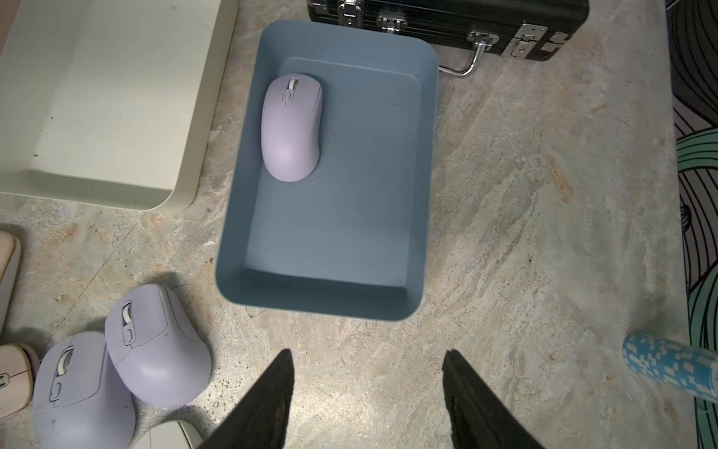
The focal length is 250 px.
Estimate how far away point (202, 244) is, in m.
0.263
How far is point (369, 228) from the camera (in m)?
0.276
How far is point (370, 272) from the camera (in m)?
0.269
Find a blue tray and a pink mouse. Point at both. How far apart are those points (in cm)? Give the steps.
Blue tray: at (322, 244), depth: about 27.1 cm
Pink mouse: at (292, 98), depth: about 25.5 cm
Difference in the image plane: about 14.1 cm
Depth difference = 27.1 - 25.5 = 1.6 cm
Distance = sqrt(difference in the image plane^2 + depth difference^2) = sqrt(14.1^2 + 1.6^2) = 14.2 cm
